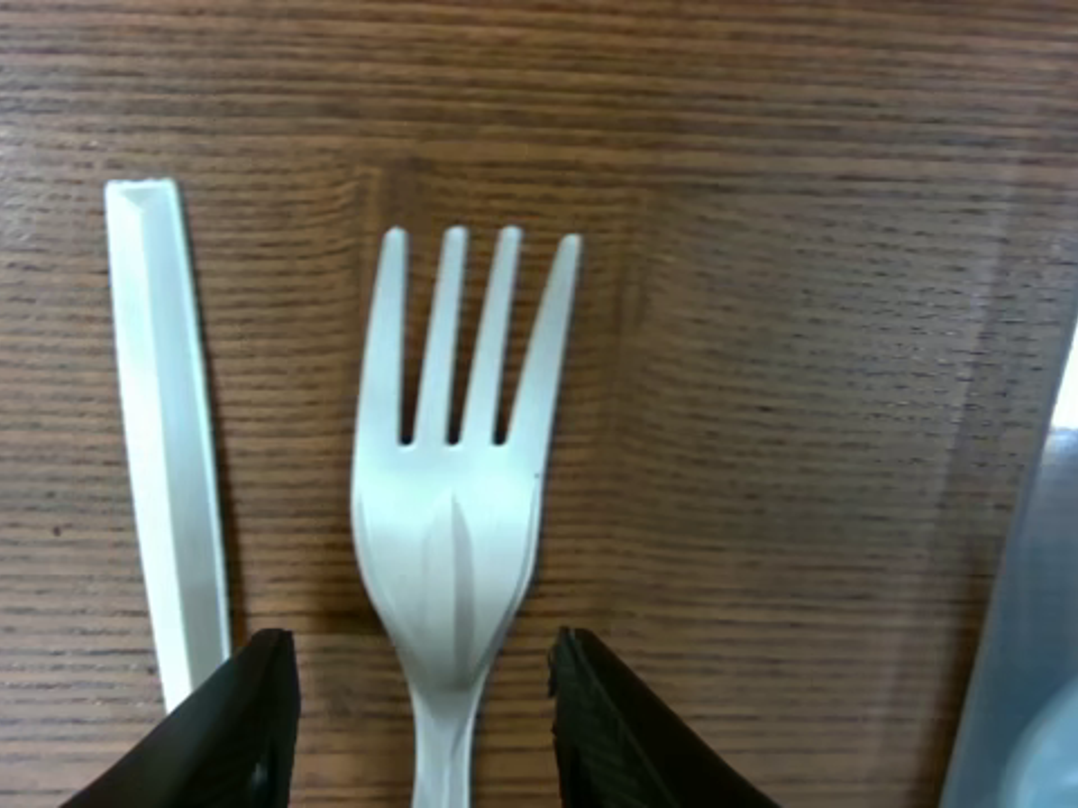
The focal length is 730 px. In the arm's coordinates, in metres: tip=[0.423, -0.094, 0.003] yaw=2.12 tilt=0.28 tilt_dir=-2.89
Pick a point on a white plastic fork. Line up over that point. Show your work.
White plastic fork: at (443, 494)
Where the gripper would land: (420, 624)
Offset right in the image ~ 0.003 m
Offset up in the image ~ 0.019 m
Image right, in the arm's axes = (cos(yaw), sin(yaw)) = (cos(2.12), sin(2.12)) = (-0.522, 0.853)
Image up, in the arm's axes = (-sin(yaw), cos(yaw)) = (-0.853, -0.522)
Move = offset right * image right + offset up * image up = 0.003 * (-0.522, 0.853) + 0.019 * (-0.853, -0.522) = (-0.018, -0.007) m
Goal = tip + move = (0.423, -0.094) + (-0.018, -0.007) = (0.405, -0.101) m
Length of the move = sqrt((-0.018)**2 + (-0.007)**2) = 0.019 m
Lined up to begin with (within 0.02 m)? 0.019 < 0.02, so yes
